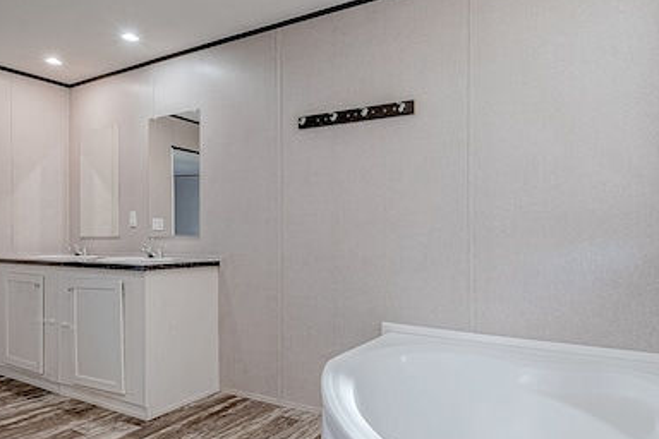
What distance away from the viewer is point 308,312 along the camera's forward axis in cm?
276

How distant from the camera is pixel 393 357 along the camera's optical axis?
1968 millimetres

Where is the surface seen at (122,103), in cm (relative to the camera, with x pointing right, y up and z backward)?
(-162, 91, -386)

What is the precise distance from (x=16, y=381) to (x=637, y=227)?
418cm

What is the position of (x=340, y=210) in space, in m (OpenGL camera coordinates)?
(0.08, 0.05, -2.65)

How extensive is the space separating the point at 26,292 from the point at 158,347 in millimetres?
1383

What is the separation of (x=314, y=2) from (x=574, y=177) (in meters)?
1.74

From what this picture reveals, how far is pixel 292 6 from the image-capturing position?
2.75 metres

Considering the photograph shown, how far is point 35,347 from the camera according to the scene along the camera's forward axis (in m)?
3.42

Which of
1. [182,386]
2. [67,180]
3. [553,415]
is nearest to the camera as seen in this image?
[553,415]

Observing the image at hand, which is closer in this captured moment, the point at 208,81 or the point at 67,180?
the point at 208,81

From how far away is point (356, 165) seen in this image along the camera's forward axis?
8.54ft

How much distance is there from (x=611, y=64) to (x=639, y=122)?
0.91 ft

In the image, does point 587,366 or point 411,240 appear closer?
point 587,366

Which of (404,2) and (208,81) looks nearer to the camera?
(404,2)

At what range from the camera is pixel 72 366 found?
315 centimetres

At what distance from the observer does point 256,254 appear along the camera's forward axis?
302cm

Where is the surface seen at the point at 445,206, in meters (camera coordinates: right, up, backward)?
(0.60, 0.06, -2.27)

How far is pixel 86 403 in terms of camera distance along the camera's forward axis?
3088 millimetres

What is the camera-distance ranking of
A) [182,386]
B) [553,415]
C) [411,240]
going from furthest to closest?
1. [182,386]
2. [411,240]
3. [553,415]

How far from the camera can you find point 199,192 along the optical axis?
11.0 ft

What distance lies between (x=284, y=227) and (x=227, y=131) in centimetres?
82

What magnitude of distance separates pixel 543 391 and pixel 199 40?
2.99 m
